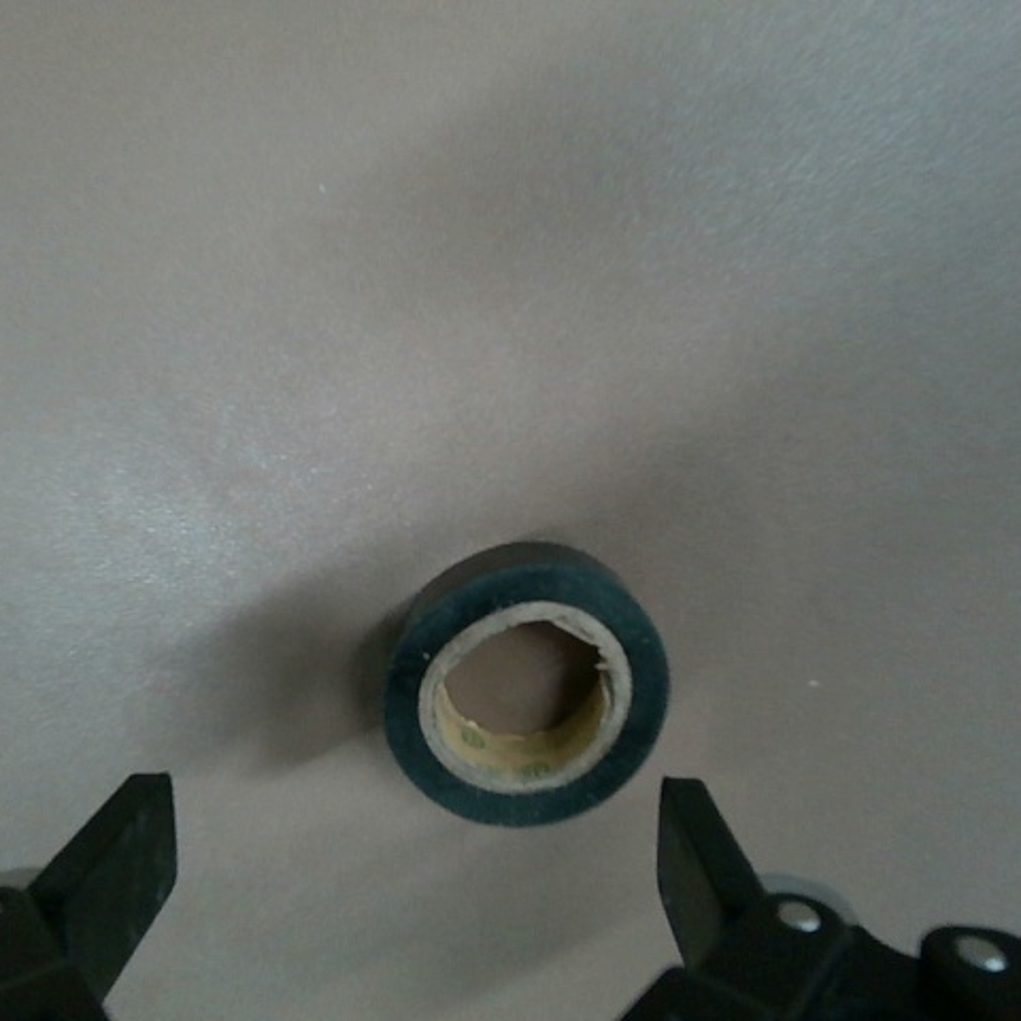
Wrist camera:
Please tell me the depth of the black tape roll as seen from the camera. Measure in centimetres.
Approximately 15.7 centimetres.
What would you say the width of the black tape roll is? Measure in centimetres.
Approximately 5.2 centimetres.
